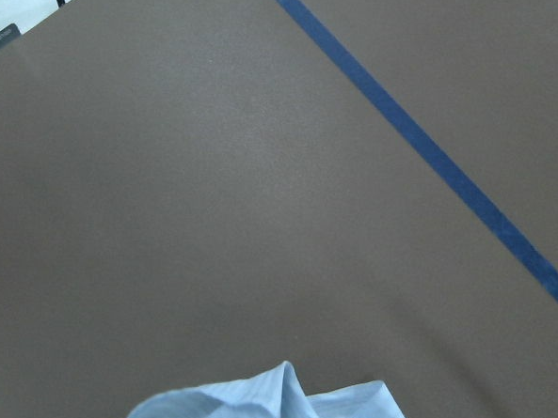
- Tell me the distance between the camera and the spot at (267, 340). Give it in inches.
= 8.0
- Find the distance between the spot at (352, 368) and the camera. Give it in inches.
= 7.8
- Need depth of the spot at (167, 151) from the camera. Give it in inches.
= 9.1
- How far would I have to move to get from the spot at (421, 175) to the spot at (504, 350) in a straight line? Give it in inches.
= 3.5
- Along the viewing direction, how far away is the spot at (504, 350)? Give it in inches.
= 7.6
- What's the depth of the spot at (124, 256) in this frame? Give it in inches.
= 8.6
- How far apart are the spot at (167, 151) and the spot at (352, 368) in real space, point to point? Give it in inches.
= 5.6
